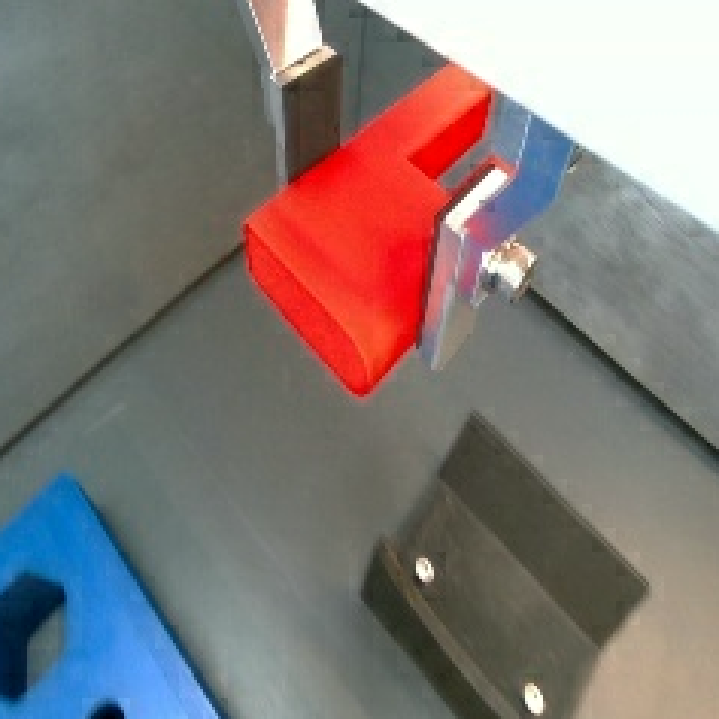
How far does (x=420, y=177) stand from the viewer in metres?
0.154

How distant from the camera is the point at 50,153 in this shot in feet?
0.960

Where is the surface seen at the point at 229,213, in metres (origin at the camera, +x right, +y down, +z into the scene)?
(-0.103, -0.086, 0.369)

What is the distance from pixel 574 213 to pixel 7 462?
1.378 feet

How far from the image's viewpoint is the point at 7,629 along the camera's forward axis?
230 millimetres

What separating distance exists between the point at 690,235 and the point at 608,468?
13.6 cm

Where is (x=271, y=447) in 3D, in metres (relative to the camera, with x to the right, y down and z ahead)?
(-0.059, 0.044, 0.316)

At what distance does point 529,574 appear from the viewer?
291 mm

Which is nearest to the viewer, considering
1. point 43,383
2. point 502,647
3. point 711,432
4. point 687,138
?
point 687,138

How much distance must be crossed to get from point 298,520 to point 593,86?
0.263m

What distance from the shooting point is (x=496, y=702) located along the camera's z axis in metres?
0.214

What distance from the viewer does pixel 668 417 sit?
35.6 centimetres

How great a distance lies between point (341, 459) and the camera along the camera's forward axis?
31.8cm

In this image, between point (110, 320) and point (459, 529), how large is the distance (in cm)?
25.7

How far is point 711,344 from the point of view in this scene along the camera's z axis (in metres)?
0.338

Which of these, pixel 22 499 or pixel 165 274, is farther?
pixel 165 274

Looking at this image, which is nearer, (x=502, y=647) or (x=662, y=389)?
(x=502, y=647)

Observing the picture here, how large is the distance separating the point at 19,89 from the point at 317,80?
249 mm

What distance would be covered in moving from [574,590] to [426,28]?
10.61 inches

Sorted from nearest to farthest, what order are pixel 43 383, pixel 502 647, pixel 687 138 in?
pixel 687 138, pixel 502 647, pixel 43 383

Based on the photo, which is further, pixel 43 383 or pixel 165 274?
pixel 165 274

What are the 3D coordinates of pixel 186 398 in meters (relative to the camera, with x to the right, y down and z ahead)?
(-0.120, 0.021, 0.325)

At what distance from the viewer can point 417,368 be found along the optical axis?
0.353 meters
